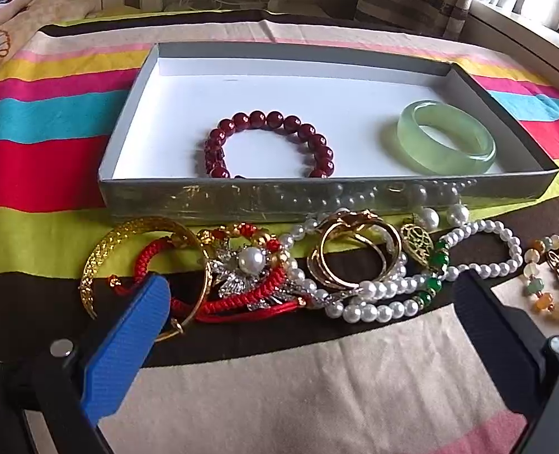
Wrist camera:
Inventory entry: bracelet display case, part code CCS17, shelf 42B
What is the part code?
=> CCS17
Checking: how far is the spot at pixel (365, 81) from my camera right now?
=> ~11.4 in.
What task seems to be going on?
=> Sorting jewelry into a box
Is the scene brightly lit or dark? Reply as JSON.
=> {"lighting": "bright"}
Is distance camera to the spot at pixel (433, 242) smaller than 9.3 in? Write 1 for yes and 0 for no.
=> 1
How much distance separates the camera from the grey box at (156, 79)?
=> ~9.6 in.
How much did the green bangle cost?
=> Can't tell from the photo
